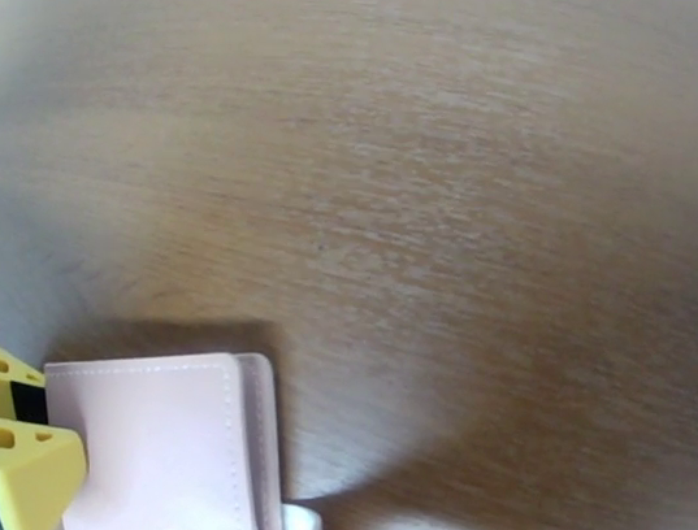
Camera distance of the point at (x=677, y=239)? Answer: I'd estimate 0.113 m.
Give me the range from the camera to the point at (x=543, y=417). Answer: About 0.120 m from the camera.
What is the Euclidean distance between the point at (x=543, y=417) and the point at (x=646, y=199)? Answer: approx 0.058 m
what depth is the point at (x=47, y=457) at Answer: Roughly 0.119 m.
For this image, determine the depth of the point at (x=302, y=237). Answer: I'd estimate 0.143 m.
